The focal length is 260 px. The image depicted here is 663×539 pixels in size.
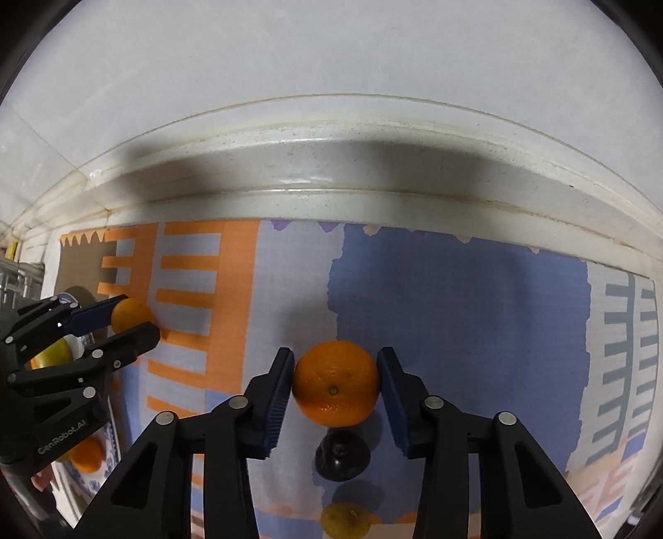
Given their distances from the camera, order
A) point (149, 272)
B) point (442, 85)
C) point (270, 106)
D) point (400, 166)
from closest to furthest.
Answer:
point (442, 85), point (270, 106), point (400, 166), point (149, 272)

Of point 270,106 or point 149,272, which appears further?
point 149,272

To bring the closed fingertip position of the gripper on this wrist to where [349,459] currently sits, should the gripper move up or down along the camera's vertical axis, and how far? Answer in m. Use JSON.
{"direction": "down", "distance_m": 0.041}

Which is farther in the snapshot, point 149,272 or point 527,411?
point 149,272

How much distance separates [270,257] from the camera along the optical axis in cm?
14.1

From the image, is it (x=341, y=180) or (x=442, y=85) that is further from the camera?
(x=341, y=180)

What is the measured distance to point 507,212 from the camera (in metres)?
0.14

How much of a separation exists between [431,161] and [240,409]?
143mm

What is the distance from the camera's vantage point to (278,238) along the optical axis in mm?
143

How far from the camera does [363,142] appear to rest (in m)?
0.11

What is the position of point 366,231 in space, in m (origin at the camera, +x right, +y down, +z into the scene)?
(0.017, -0.030, 0.140)

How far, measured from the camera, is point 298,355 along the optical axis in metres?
0.13

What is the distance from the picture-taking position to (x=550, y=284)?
0.12 m

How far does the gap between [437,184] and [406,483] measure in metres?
0.17

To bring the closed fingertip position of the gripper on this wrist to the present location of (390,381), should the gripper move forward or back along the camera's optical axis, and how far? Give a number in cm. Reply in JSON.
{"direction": "back", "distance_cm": 3.8}

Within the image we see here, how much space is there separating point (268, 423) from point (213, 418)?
1.8 cm

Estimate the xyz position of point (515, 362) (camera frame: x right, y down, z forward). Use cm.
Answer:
(10.6, 4.6, 11.8)

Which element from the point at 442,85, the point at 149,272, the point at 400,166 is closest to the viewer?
the point at 442,85

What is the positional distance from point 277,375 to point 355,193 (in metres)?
0.11

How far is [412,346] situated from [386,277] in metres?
0.04

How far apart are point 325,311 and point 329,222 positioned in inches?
1.98

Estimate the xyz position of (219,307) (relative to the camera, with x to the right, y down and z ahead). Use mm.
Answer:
(-68, 13, 138)

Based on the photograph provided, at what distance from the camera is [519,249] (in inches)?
5.16

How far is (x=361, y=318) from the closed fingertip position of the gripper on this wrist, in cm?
2.3

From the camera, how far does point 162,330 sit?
13.8cm

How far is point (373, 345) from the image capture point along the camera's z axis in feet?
0.42

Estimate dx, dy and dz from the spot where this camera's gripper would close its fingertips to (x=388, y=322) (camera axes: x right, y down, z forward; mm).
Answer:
(26, -17, 0)
